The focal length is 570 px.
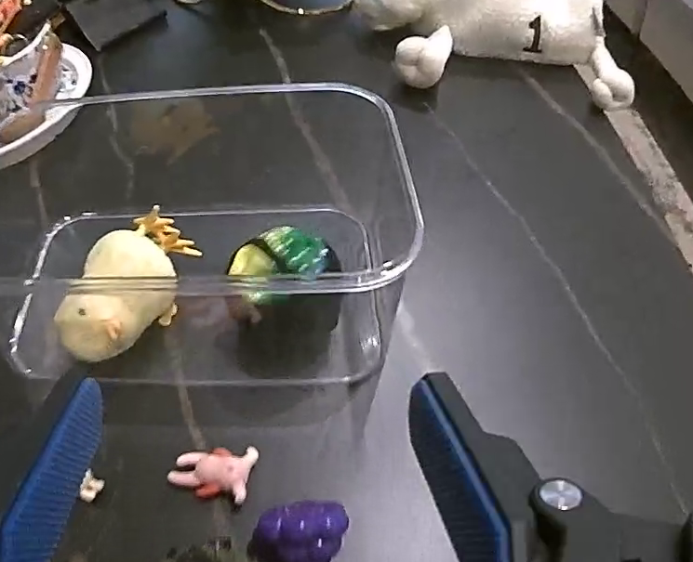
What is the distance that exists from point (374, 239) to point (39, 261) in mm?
225

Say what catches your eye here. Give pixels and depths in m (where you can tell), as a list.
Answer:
- dark table (533,198): 0.410 m
- clear plastic bin (393,161)
- green ball (286,258): 0.279 m
- yellow chick plush (119,300): 0.244 m
- purple grape toy (300,537): 0.223 m

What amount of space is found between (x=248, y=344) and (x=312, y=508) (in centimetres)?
10.5

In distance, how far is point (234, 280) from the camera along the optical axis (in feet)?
0.744

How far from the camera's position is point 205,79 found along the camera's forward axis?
494 millimetres

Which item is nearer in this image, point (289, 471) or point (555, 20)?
point (289, 471)

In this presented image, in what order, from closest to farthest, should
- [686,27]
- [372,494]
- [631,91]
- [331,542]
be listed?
1. [331,542]
2. [372,494]
3. [631,91]
4. [686,27]

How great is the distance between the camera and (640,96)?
125.9 centimetres

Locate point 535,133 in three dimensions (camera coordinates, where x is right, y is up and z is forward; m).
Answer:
(0.166, 0.123, 0.464)

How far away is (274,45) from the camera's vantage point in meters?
0.537

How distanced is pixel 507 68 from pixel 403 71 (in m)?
0.130

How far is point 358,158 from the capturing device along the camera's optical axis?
1.146 ft

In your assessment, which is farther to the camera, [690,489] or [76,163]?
[76,163]

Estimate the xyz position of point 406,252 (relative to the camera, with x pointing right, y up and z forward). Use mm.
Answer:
(26, 12, 247)

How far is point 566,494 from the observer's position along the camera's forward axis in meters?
0.077

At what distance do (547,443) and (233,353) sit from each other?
7.06 inches

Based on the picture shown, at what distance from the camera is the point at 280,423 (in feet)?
0.955

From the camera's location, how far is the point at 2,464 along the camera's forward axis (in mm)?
79
